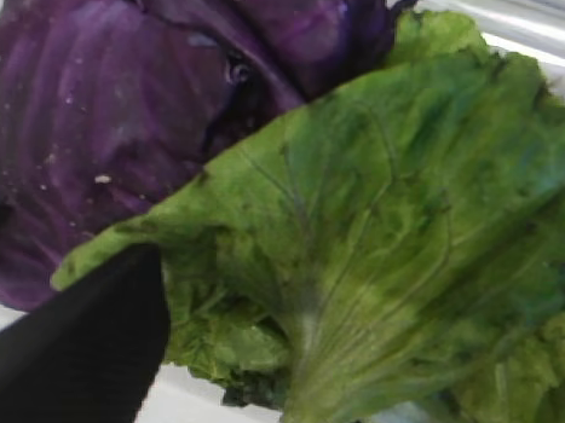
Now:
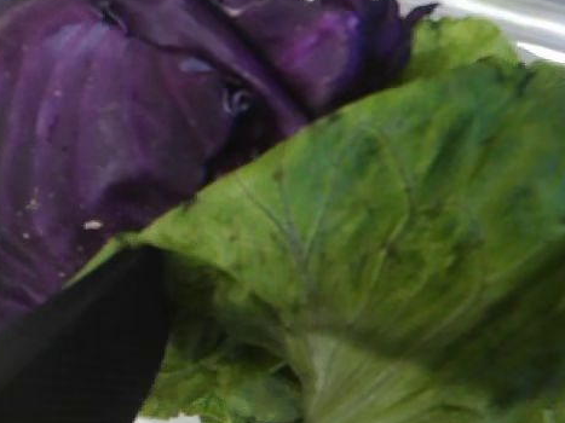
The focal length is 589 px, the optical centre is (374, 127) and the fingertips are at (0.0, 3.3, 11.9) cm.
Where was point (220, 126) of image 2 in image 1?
[221, 94]
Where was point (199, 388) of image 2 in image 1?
[191, 334]
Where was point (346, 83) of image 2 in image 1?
[336, 63]
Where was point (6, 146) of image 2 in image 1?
[29, 108]
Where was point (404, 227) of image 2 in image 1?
[386, 191]
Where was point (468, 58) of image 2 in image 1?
[447, 47]
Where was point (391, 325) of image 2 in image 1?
[371, 281]
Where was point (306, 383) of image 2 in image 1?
[296, 342]
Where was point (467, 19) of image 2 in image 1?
[446, 13]
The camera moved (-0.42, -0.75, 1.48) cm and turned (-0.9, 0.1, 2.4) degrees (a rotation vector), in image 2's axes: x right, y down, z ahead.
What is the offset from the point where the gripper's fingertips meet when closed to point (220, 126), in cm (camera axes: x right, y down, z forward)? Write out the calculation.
In image 1: (221, 94)
Lens distortion: small
Corrected for the turn = (221, 94) rotated by (0.9, -0.1, -2.4) degrees = (218, 91)
Shift in y = 91 - 126 = -35 px
Pixels from centre = 91 - 127 = -36 px
Depth = (focal length × move down - pixels from centre × move ahead) / shift = (589 × (-0.75) - (-36) × 1.48) / (-35) = (-441.75 - (-53.28)) / (-35) = -388.47 / (-35) = 11.1 cm
Right of the camera = (x - centre x) × depth / focal length = (220 - 374) × 11.1 / 589 = -2.9 cm
Down from the camera = (y - centre y) × depth / focal length = (126 - 127) × 11.1 / 589 = 0.0 cm
From the fingertips = (right, down, depth) - fingertips = (-2.9, 0.0, 11.1) - (0.0, 3.3, 11.9) = (-2.9, -3.3, -0.8) cm
Between the fingers? no
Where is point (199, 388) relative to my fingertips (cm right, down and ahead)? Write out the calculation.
In image 1: (191, 334)
Lens distortion: small
Corrected for the turn = (191, 334) rotated by (0.9, -0.1, -2.4) degrees = (199, 331)
Shift in y = 331 - 388 = -57 px
Pixels from centre = 331 - 127 = 204 px
Depth = (focal length × move down - pixels from centre × move ahead) / shift = (589 × (-0.75) - 204 × 1.48) / (-57) = (-441.75 - 301.92) / (-57) = -743.67 / (-57) = 13.0 cm
Right of the camera = (x - centre x) × depth / focal length = (199 - 374) × 13.0 / 589 = -3.9 cm
Down from the camera = (y - centre y) × depth / focal length = (388 - 127) × 13.0 / 589 = 5.8 cm
From the fingertips = (right, down, depth) - fingertips = (-3.9, 5.8, 13.0) - (0.0, 3.3, 11.9) = (-3.9, 2.5, 1.1) cm
Between the fingers? no
